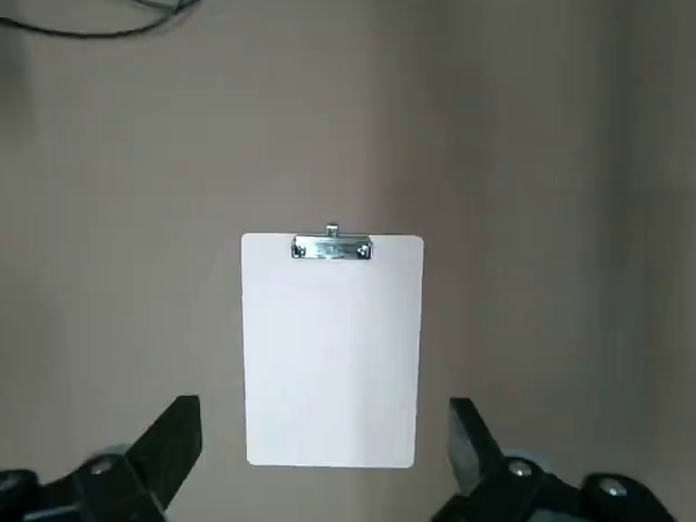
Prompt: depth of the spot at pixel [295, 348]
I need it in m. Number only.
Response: 0.536

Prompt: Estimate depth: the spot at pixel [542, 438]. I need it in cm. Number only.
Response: 55.2

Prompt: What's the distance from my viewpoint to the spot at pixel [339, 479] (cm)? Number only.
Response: 56.2

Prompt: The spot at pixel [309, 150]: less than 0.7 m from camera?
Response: yes

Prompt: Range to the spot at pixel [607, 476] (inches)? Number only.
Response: 3.6

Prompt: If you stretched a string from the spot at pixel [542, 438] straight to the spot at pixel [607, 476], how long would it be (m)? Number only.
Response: 0.532

